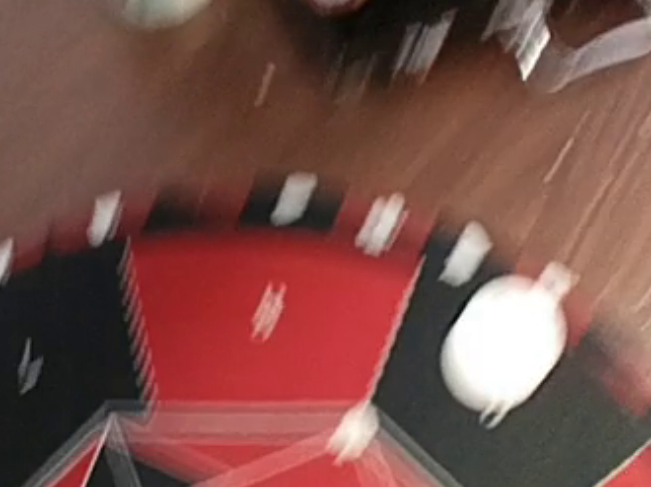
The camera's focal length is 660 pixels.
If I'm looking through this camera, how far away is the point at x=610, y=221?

0.31 meters

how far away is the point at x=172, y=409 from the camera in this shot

0.28 meters

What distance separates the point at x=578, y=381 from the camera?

0.28 meters

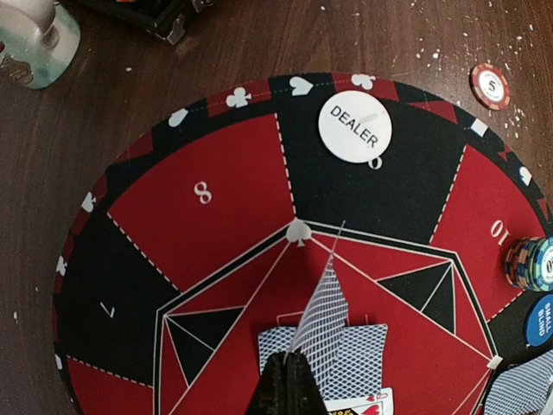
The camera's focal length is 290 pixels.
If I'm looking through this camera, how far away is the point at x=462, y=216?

0.18 meters

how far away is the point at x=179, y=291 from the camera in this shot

0.18 meters

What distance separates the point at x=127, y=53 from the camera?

0.18 meters

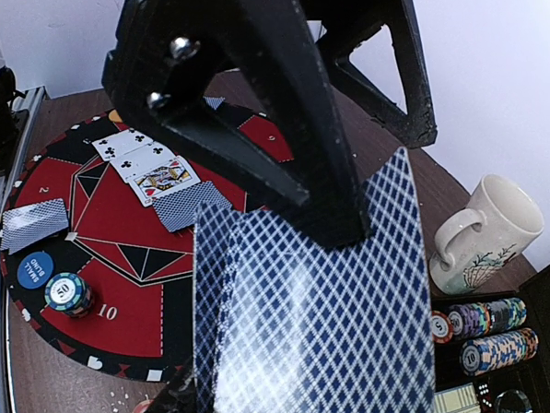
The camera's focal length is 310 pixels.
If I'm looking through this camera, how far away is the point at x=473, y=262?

0.29 meters

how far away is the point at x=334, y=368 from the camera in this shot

0.07 meters

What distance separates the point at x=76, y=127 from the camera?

0.45 meters

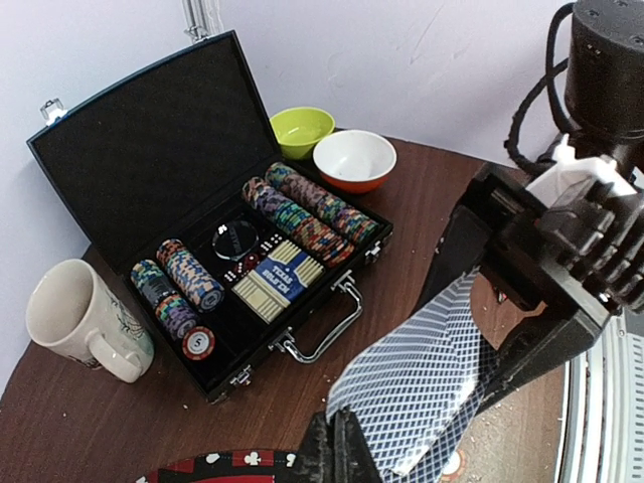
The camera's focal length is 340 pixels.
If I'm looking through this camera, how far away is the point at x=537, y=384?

0.32 meters

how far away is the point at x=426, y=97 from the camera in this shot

0.55 meters

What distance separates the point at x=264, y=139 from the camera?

0.48 meters

